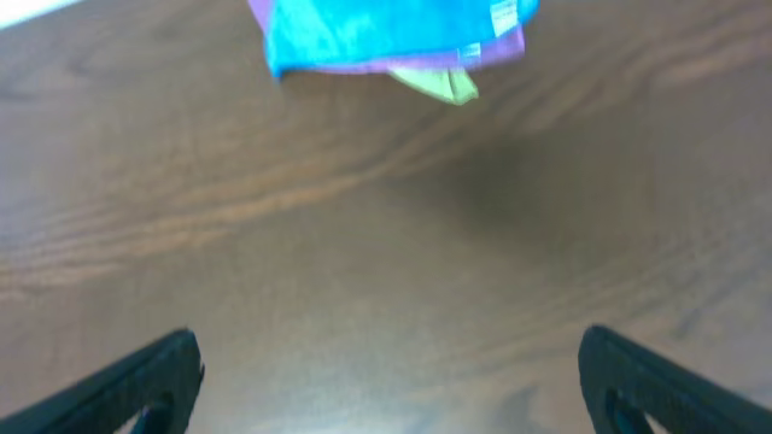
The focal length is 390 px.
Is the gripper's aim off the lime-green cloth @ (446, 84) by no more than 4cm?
No.
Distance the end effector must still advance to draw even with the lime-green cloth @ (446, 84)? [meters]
The remaining forward travel before the fingers are even with the lime-green cloth @ (446, 84) is 0.274m.
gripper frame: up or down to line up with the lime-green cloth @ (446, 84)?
In the gripper's frame, pointing straight at the lime-green cloth @ (446, 84) requires the gripper to move up.
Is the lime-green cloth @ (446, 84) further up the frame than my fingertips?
Yes.
